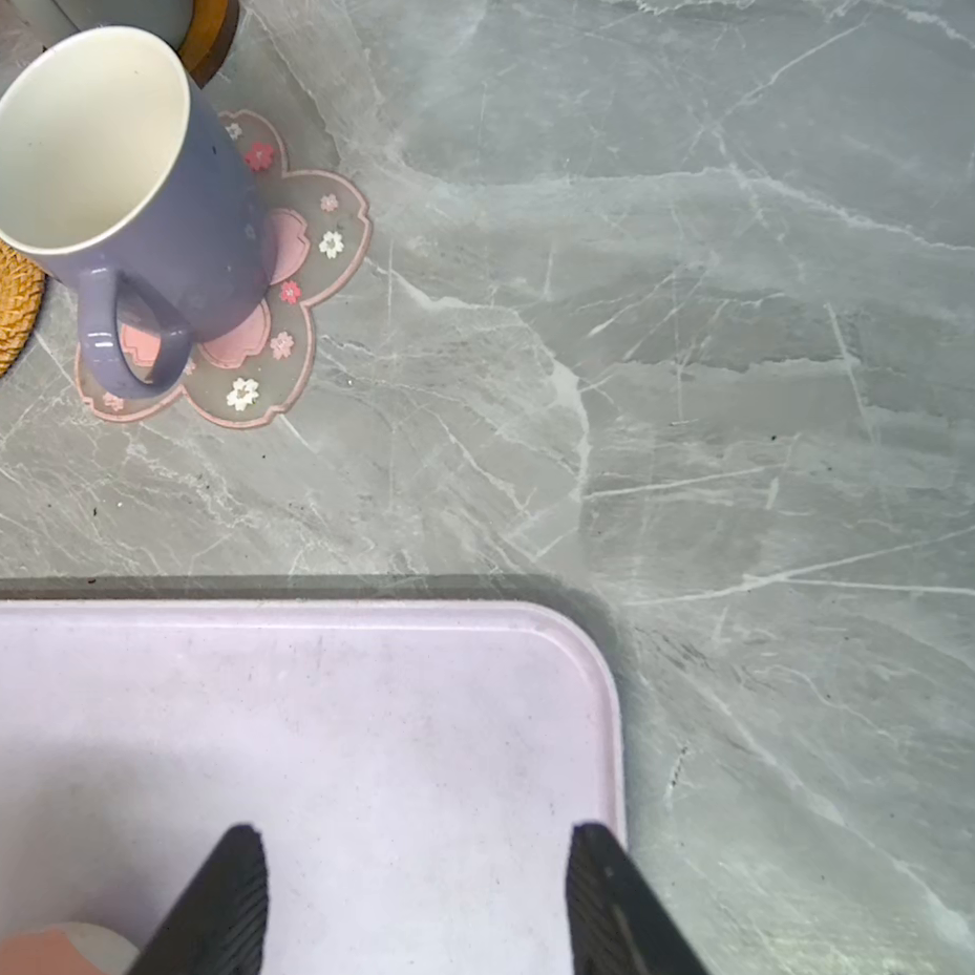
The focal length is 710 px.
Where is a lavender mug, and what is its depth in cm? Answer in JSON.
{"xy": [113, 176], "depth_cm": 30.2}
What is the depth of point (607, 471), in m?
0.27
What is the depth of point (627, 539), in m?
0.26
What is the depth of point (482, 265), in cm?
30.1
